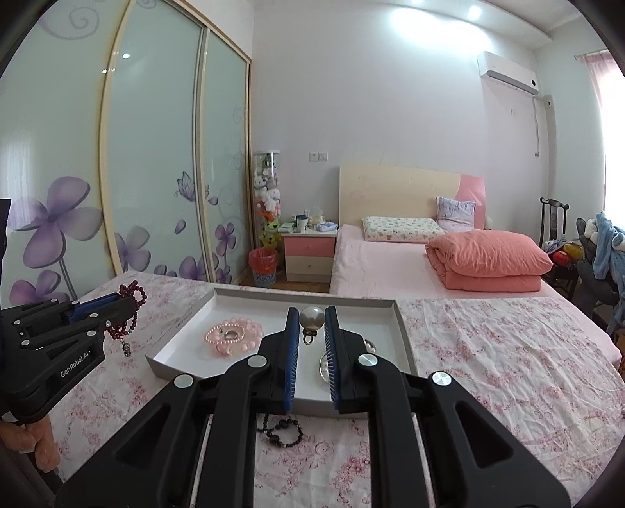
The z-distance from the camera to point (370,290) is 1.10 m.
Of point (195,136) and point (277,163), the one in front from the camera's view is point (195,136).
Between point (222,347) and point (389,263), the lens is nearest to point (222,347).
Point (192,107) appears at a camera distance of 1.27 m.
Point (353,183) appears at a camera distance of 2.11 m.
